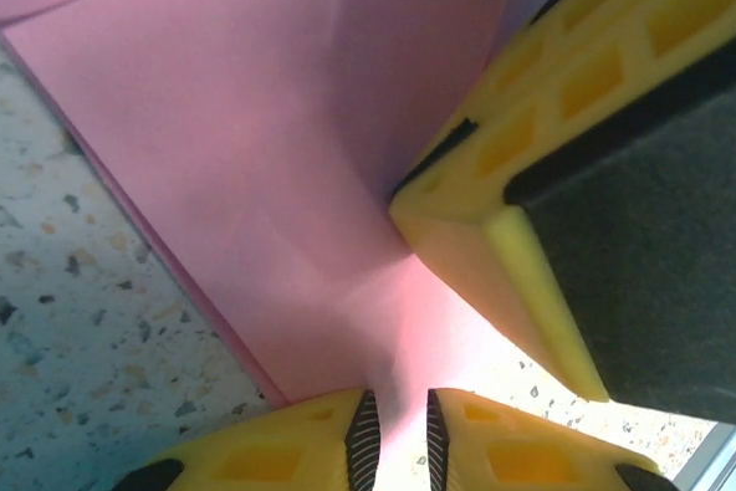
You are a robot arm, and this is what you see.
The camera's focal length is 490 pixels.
How should the TCP move vertically in its camera image, up or down, to point straight at the pink sheet near [250, 87]? Looks like up.
Which way should the end effector shift to line up with the pink sheet near [250, 87], left or right? Going by the photo, left.
